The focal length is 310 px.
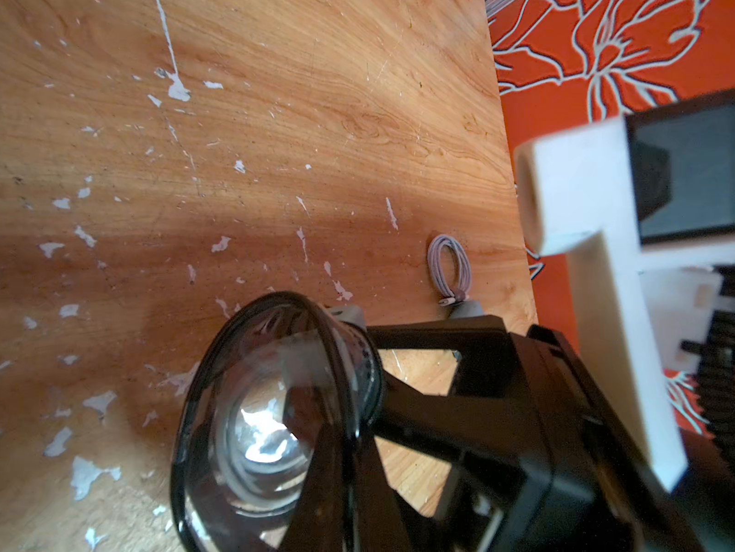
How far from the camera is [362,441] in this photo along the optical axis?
0.281 feet

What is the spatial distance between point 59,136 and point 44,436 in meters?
0.105

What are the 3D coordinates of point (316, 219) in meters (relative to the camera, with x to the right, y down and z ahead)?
(-0.035, -0.036, 0.209)

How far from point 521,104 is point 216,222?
661 millimetres

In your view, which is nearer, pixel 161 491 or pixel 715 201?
pixel 715 201

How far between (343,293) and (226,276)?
8.4 cm

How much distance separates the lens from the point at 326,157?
223 mm

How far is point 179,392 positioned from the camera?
0.137 metres

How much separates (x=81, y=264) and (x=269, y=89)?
0.141 m

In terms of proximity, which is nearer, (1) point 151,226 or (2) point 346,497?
(2) point 346,497

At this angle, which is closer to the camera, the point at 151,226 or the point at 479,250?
the point at 151,226

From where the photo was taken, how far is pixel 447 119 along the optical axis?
38.5cm

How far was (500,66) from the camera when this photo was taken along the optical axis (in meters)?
0.633

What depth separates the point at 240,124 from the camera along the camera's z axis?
175mm

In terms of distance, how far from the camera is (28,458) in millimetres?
101

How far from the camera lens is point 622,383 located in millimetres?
94

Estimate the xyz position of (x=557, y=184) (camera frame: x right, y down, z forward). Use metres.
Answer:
(0.051, -0.023, 0.085)
